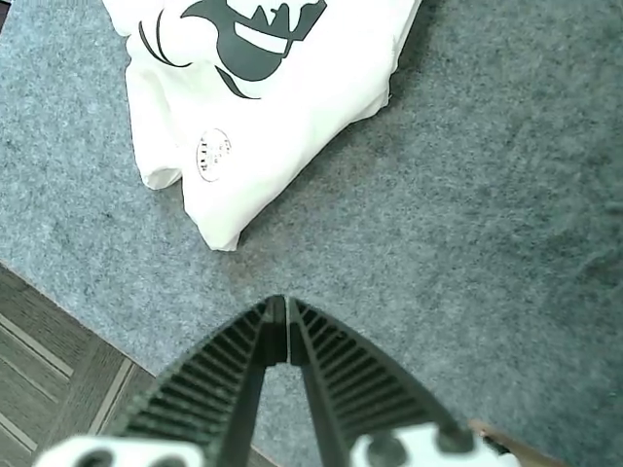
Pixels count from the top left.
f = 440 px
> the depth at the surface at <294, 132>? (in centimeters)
Maybe 20.2 centimeters.
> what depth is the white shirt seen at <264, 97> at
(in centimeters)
It's about 20.8 centimeters away.
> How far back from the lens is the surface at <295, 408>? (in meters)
That's 0.226 meters.
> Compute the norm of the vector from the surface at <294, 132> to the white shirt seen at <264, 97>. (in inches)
0.9 inches or so.
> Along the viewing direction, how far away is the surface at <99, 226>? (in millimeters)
253 millimeters.
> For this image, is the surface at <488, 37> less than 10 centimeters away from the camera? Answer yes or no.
no
